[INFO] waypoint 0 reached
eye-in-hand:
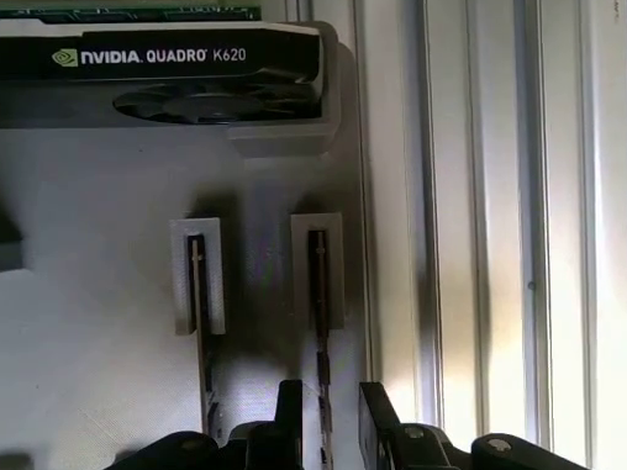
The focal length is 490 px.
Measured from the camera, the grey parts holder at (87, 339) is 164 mm away.
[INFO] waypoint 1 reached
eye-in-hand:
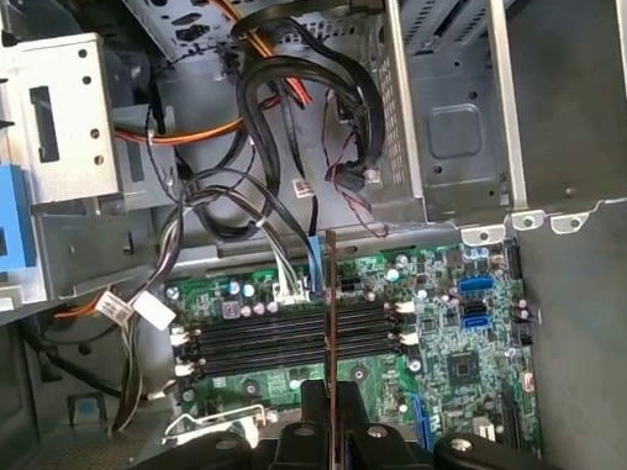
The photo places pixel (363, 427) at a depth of 121 mm.
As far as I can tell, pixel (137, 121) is 281 mm from the camera.
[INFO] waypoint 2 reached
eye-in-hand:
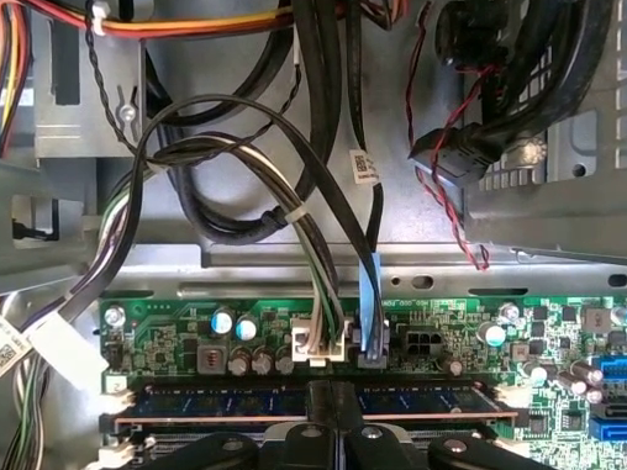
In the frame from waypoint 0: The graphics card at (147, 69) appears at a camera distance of 92 mm.
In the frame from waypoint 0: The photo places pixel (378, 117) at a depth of 168 mm.
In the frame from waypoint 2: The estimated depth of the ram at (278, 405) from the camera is 179 mm.
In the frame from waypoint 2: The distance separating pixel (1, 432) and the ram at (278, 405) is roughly 121 mm.
